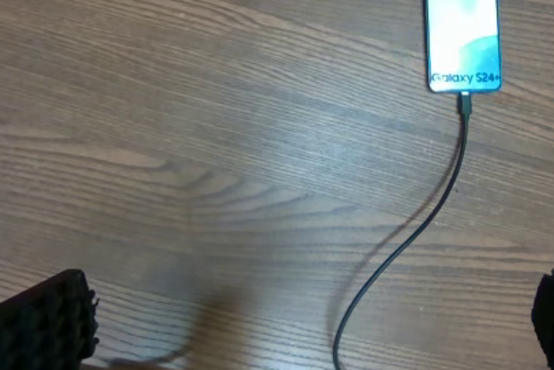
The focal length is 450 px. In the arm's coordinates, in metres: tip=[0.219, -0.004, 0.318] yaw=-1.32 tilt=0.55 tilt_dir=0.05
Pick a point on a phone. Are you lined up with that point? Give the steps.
Phone: pixel (464, 70)
Spot straight below the gripper: (263, 203)
Error right in the image ~ 0.195 m
Error up in the image ~ 0.133 m
Image right, in the arm's axes = (cos(yaw), sin(yaw)) = (cos(-1.32), sin(-1.32)) = (0.248, -0.969)
Image up, in the arm's axes = (-sin(yaw), cos(yaw)) = (0.969, 0.248)
Move = error right * image right + error up * image up = 0.195 * (0.248, -0.969) + 0.133 * (0.969, 0.248) = (0.177, -0.156) m
Target = tip + move = (0.219, -0.004) + (0.177, -0.156) = (0.396, -0.160) m
Distance to move = sqrt(0.177**2 + (-0.156)**2) = 0.236 m
Lined up (within 0.02 m)? 0.236 >= 0.02, so no
